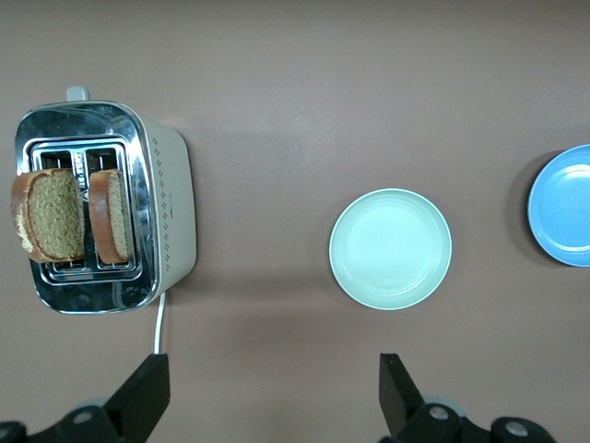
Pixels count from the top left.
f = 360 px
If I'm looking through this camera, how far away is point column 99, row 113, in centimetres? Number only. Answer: 40.1
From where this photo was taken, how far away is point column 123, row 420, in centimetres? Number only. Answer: 11.3
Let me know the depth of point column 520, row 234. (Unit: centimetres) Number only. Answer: 59.8
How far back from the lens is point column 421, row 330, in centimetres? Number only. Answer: 61.4
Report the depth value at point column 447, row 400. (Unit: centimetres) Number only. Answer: 62.5
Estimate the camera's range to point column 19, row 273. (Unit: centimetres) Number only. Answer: 60.5
